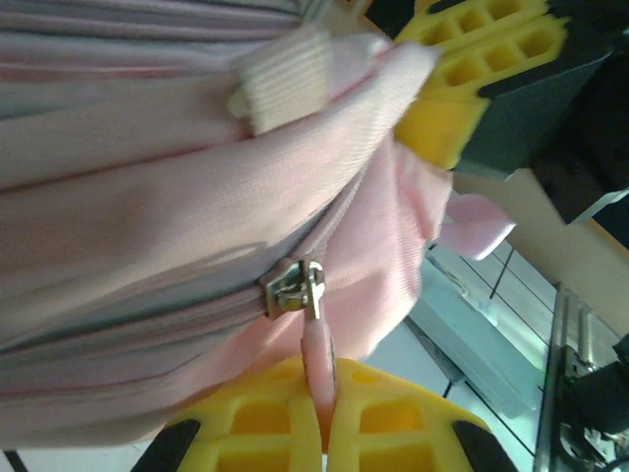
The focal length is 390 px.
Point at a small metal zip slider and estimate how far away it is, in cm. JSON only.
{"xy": [293, 285], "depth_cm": 7.4}
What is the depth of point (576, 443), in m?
0.386
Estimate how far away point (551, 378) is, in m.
0.457
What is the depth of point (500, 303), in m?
0.515
